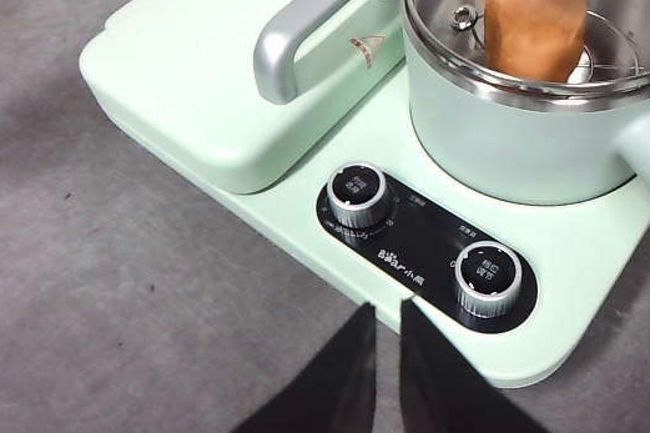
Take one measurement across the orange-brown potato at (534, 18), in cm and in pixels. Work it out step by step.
Real size ≈ 5.2 cm
Edge pixels: (484, 13), (585, 24)
Size in pixels = √((585 - 484)² + (24 - 13)²) = 102 px
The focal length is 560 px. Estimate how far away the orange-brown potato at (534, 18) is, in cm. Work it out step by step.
Distance from the camera = focal length × real size / size in pixels = 560 × 5.2 / 102 = 28.5 cm
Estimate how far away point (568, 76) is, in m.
0.303
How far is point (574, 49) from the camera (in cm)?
28.9
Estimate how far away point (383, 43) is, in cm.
35.9
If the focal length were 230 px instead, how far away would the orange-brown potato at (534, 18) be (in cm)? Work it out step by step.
Distance from the camera = focal length × real size / size in pixels = 230 × 5.2 / 102 = 11.7 cm
